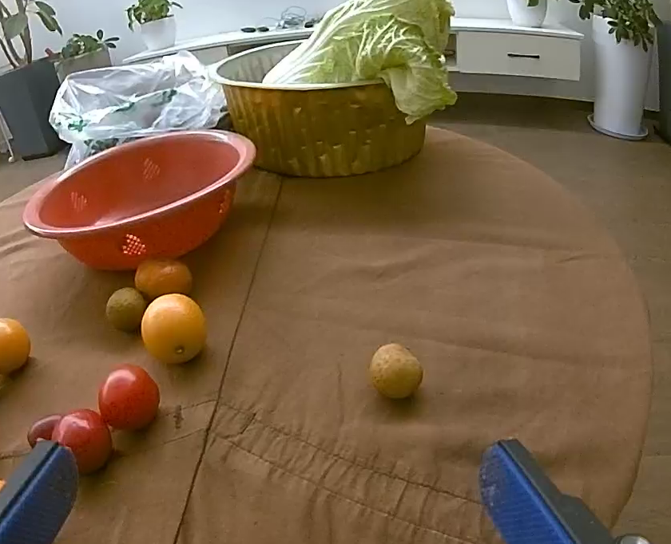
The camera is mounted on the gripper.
Query: Identify the one closer to the camera: point (211,396) or point (168,29). Use a full sentence.
Result: Of point (211,396) and point (168,29), the camera is closer to point (211,396).
Query: camera to point (85,296) distance pls
Give it in meters. Use a full sentence.
Result: Measured from the camera, point (85,296) is 0.325 metres away.
Query: What's the depth to point (268,294) in meters? Use a full sentence.
Result: The depth of point (268,294) is 0.309 metres.
